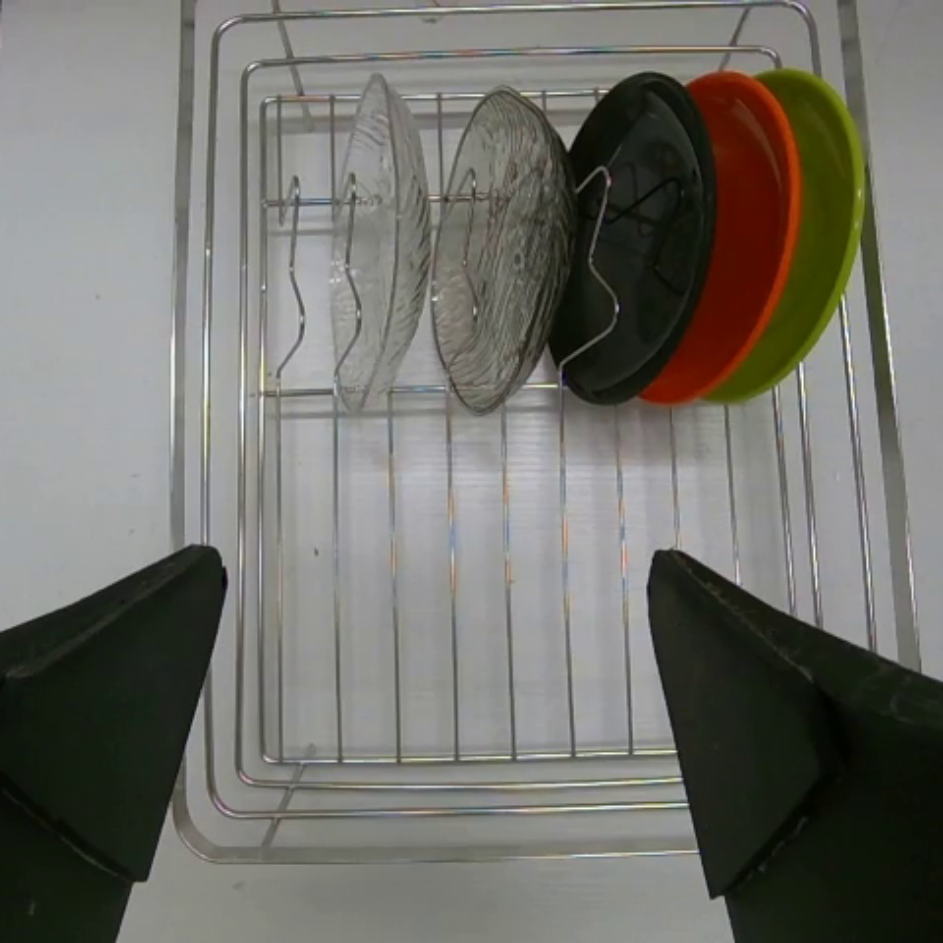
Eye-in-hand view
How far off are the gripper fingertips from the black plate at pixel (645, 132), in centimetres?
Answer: Approx. 26.8 cm
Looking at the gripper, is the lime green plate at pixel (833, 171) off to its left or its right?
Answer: Right
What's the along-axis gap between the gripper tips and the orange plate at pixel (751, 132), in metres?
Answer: Approx. 0.232 m
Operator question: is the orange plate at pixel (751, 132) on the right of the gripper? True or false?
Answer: True
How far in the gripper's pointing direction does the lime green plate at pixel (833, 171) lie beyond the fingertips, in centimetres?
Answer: Approx. 20.6 cm
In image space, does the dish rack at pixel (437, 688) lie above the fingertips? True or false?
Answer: False
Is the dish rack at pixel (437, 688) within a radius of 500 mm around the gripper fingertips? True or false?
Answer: True
